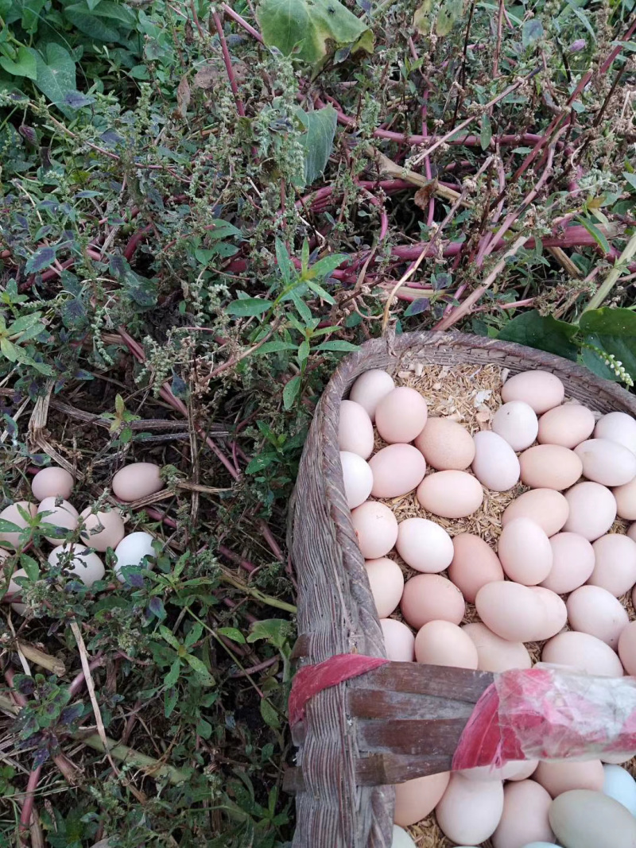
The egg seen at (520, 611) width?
Width-wise, the egg seen at (520, 611) comes in at 0.039 m.
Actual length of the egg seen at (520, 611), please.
Lengthwise, the egg seen at (520, 611) comes in at around 0.064 m.
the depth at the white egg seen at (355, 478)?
The z-distance from the camera to the white egg seen at (355, 478) is 0.663 m.
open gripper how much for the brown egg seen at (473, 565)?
To fit around the brown egg seen at (473, 565), the fingers should spread 0.038 m.
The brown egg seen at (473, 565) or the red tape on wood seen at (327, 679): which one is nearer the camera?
Checking the brown egg seen at (473, 565) against the red tape on wood seen at (327, 679), the one with less depth is the red tape on wood.
